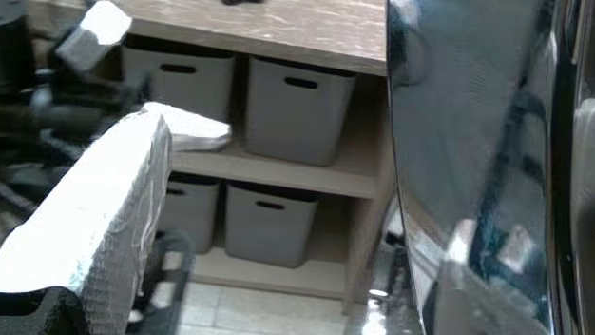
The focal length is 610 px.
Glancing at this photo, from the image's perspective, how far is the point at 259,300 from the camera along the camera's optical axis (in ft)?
6.051

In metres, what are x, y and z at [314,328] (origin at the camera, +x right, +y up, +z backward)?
(0.051, -0.458, -1.795)

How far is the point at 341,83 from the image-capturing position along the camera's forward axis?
143.5 centimetres

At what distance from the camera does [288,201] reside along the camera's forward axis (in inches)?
66.89

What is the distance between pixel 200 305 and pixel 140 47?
78.6 cm

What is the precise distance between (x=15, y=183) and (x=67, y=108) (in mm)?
77

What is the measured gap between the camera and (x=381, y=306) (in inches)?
51.92

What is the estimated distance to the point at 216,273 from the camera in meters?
1.858

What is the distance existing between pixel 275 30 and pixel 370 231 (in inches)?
23.70

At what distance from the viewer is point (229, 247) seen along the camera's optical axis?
1860 millimetres

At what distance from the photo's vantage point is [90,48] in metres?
0.445

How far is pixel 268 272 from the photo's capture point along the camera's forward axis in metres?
1.875

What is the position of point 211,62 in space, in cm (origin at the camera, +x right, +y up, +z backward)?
(-18.8, 23.5, -139.1)

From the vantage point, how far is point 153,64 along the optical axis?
1.409m

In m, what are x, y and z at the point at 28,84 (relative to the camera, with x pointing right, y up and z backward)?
(-0.199, 0.063, -0.478)

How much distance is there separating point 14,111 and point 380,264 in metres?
1.001
